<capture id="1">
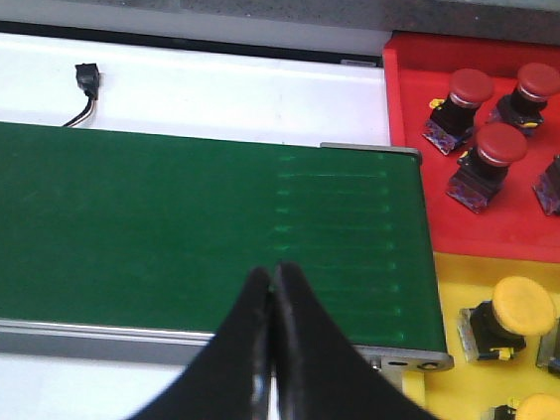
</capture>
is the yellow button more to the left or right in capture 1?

Right

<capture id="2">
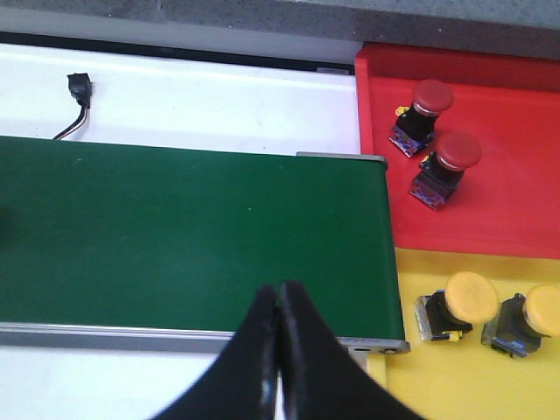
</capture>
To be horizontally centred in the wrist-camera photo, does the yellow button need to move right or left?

Left

